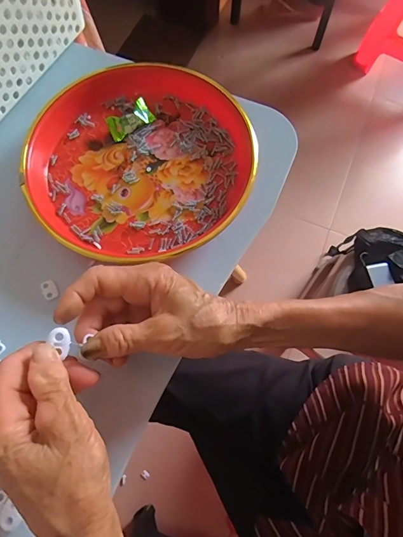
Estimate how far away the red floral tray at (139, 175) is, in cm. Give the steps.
Endpoints: (19, 166), (257, 166)
True size: about 23.5 cm
Apparent size = 257 - 19 = 238 px
Focal length: about 360 px
Depth = focal length * true size / apparent size = 360 * 23.5 / 238 = 35.5 cm
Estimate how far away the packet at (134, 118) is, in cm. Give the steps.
Endpoints: (110, 133), (149, 108)
True size: about 4.8 cm
Apparent size = sqrt((149 - 110)^2 + (133 - 108)^2) = 46 px
Depth = focal length * true size / apparent size = 360 * 4.8 / 46 = 37.6 cm
